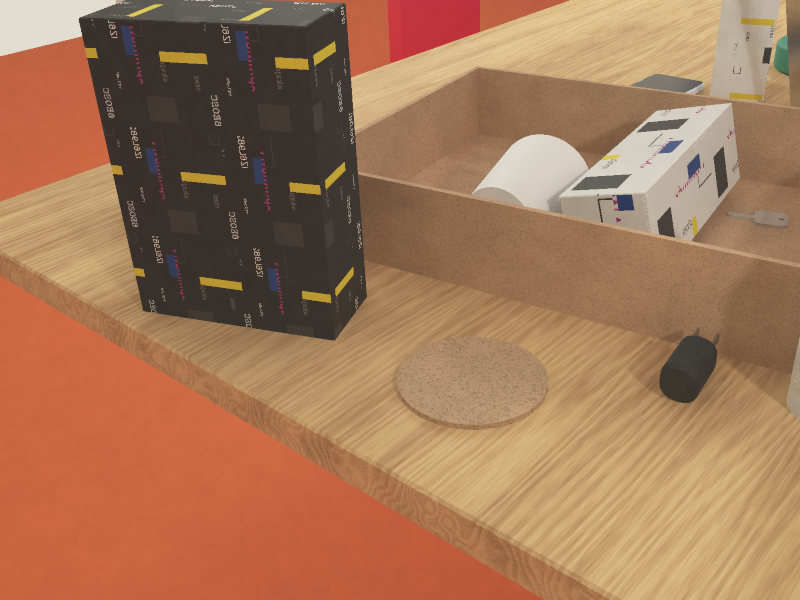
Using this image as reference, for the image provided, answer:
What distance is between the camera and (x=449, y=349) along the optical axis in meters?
0.598

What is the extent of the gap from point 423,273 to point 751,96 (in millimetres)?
534

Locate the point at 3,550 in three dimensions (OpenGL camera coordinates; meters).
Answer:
(-0.702, -0.443, -1.570)

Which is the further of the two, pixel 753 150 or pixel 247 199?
pixel 753 150

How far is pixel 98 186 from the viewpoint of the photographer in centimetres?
88.6

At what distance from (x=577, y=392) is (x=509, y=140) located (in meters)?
0.444

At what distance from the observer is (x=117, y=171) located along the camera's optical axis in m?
0.609

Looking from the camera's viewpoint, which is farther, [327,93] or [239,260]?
[239,260]

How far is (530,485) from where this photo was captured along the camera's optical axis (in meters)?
0.486

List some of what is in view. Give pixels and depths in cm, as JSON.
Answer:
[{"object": "key", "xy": [765, 218], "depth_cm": 74.4}, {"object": "charger", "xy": [688, 368], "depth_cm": 52.8}]

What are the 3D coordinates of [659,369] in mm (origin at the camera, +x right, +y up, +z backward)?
(168, -45, -574)

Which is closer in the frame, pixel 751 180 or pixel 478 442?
pixel 478 442

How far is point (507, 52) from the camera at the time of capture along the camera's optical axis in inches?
49.13

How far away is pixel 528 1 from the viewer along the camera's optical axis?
17.003 feet

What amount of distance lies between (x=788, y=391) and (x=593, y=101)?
0.419 m

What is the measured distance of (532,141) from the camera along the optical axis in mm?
706

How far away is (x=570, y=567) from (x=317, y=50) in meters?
0.325

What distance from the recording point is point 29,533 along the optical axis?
63.11 inches
